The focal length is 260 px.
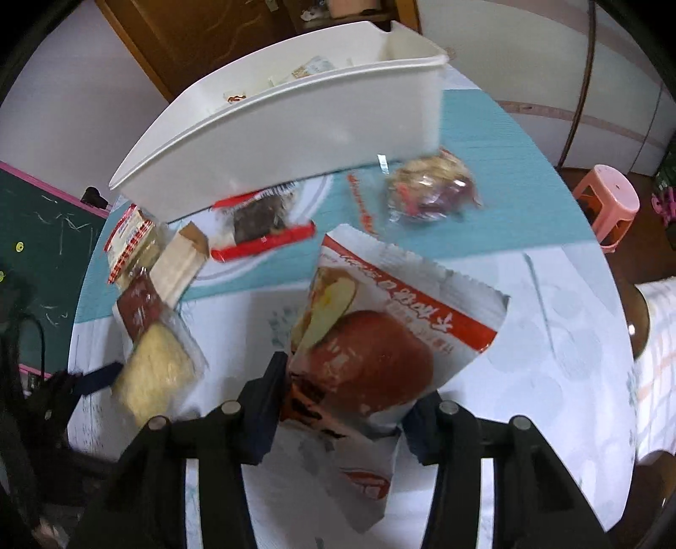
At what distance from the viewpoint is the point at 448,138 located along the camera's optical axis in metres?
0.174

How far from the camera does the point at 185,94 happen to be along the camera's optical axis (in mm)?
252

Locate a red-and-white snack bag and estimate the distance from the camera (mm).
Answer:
(380, 338), 75 mm

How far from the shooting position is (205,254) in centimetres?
18.9

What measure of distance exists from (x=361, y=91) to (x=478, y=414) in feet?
0.623

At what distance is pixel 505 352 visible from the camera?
107 mm

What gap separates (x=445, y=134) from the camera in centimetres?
17.7

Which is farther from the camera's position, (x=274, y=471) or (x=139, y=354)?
(x=139, y=354)

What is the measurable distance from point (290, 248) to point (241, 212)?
5.9 cm

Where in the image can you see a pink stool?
[608, 202]

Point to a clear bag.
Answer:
[431,186]

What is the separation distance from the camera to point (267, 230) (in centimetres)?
17.0

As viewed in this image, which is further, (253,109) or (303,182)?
(303,182)

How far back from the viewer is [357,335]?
3.05 inches

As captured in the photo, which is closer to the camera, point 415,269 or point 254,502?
point 415,269

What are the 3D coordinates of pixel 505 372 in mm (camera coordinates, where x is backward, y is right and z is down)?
(-103, 82, 41)

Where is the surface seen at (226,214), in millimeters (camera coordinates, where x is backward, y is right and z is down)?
(-202, -98, -65)

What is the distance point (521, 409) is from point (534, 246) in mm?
95

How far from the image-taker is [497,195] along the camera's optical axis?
0.465 feet

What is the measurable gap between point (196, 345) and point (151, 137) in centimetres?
26.9
